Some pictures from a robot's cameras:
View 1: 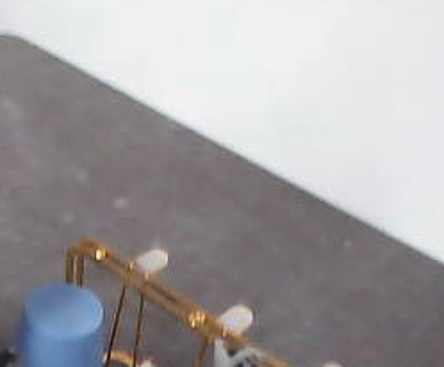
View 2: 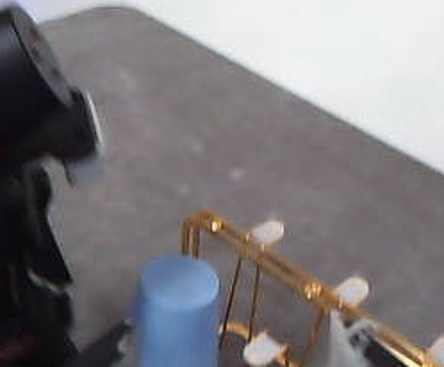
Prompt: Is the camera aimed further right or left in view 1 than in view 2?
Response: Right.

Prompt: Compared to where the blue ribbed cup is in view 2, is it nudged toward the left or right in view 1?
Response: Left.

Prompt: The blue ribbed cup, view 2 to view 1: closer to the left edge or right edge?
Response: Left edge.

